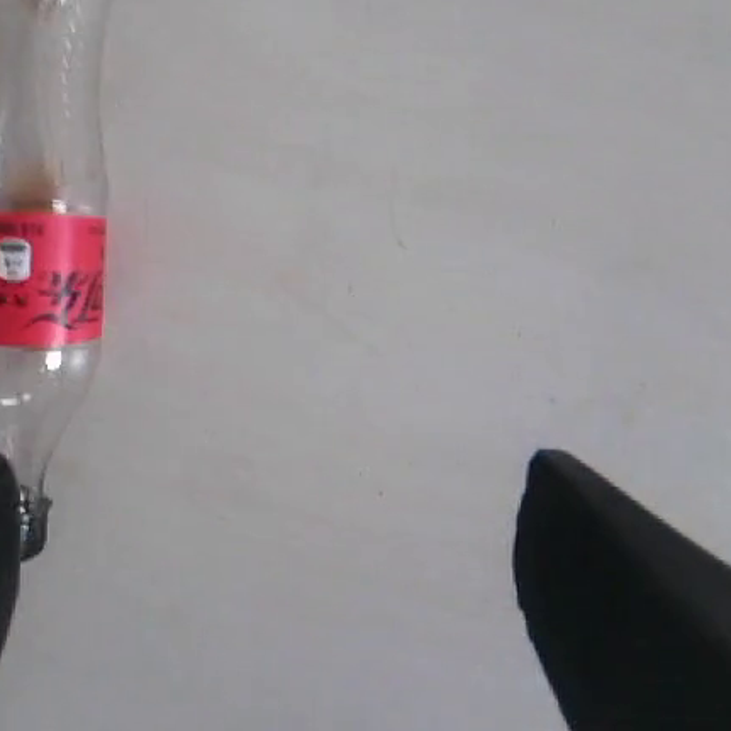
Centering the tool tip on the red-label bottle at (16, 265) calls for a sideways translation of 83 millimetres to the left.
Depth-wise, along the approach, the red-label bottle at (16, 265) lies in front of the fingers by 160 millimetres.
